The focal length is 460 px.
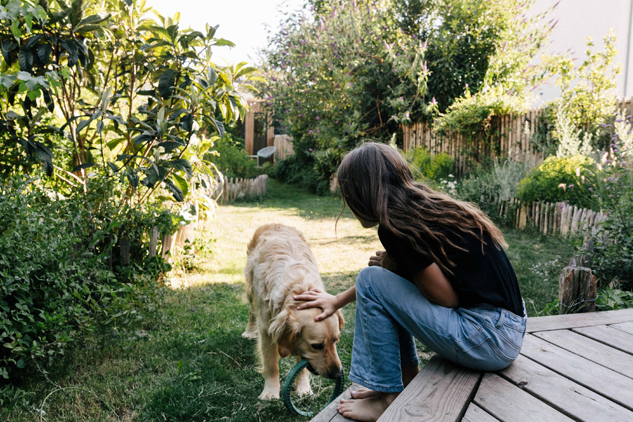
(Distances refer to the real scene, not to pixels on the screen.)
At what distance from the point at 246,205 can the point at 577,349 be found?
964 cm

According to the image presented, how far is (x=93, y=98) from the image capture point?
613 cm

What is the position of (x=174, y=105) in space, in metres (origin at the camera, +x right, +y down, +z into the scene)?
(-1.34, -0.99, 4.35)

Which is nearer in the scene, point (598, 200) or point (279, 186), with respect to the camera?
point (598, 200)

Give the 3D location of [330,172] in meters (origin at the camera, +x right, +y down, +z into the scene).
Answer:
(0.41, -1.15, 14.08)

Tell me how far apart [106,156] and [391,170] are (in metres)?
3.81

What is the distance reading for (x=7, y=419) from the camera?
2.29m

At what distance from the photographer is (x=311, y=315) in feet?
8.14

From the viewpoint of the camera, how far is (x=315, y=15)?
16.3 m

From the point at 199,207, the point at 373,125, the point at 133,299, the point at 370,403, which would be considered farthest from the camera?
the point at 373,125

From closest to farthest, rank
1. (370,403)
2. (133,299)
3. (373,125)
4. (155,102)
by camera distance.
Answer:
(370,403), (133,299), (155,102), (373,125)

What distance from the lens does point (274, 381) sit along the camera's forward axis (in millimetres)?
2855

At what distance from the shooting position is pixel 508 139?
32.1 feet

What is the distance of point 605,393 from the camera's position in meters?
1.78

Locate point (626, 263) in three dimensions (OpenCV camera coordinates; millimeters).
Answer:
(2433, 413, 3719)

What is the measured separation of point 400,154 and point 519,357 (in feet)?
3.58

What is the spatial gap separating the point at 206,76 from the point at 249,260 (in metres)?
1.93

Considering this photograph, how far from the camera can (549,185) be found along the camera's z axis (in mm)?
7167

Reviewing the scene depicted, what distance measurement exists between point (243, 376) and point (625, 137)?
5633 mm

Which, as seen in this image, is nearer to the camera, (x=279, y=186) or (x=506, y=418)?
(x=506, y=418)

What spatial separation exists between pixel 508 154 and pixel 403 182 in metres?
8.53

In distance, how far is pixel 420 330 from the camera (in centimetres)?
191

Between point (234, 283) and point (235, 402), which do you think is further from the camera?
point (234, 283)
